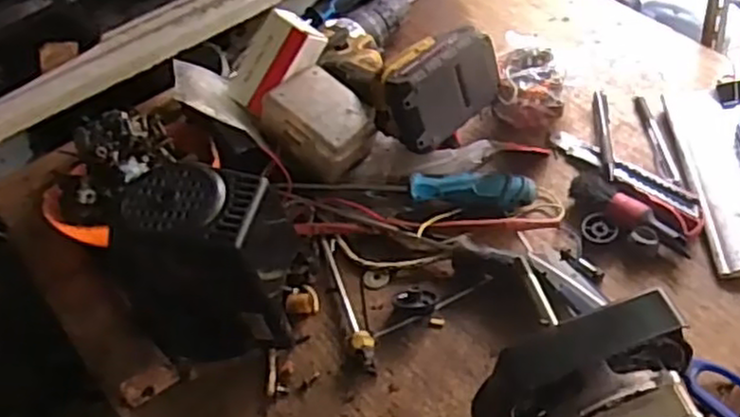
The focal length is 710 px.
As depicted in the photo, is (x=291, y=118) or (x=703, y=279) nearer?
(x=703, y=279)

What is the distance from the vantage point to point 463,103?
659 mm

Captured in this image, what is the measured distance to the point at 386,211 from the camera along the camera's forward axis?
25.96 inches

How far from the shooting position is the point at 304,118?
0.649m

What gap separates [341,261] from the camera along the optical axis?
628mm

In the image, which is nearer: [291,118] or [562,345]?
[562,345]

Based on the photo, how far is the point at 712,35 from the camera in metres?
0.714

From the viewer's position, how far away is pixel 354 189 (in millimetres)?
664

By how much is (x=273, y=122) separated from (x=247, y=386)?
9.19 inches

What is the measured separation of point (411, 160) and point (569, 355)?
39.0cm

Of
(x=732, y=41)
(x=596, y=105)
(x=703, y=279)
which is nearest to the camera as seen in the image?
(x=703, y=279)

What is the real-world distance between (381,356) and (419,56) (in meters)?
0.263

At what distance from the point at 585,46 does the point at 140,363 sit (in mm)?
538

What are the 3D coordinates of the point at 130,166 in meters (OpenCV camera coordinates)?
(-0.193, -0.035, 0.637)

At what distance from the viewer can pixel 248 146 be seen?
681mm

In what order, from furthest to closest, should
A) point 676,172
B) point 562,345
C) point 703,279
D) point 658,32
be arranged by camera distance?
point 658,32
point 676,172
point 703,279
point 562,345

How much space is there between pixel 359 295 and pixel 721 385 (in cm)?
29.3

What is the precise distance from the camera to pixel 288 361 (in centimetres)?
58.2

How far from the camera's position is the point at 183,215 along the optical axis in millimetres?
518

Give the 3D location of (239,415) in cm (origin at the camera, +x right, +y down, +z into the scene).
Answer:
(-9.4, 15.5, 56.2)

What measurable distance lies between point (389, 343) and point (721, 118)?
14.79 inches

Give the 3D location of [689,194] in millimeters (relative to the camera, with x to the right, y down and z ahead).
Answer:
(276, -12, 581)

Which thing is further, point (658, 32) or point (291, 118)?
point (658, 32)
